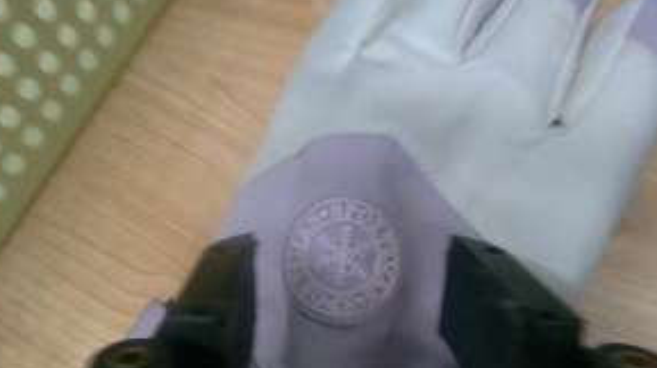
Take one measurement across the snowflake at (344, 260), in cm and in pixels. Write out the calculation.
True span ≈ 1.1 cm
Edges: (344, 226), (344, 282)
Span in pixels = 282 − 226 = 56 px
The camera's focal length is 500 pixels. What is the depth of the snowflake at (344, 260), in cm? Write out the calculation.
Depth = focal length × true span ÷ span in pixels = 500 × 1.1 ÷ 56 = 9.8 cm
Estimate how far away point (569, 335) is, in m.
0.07
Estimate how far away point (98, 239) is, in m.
0.22
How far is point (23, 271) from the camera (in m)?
0.23
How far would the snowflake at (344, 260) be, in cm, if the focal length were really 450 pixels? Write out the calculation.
Depth = focal length × true span ÷ span in pixels = 450 × 1.1 ÷ 56 = 8.8 cm
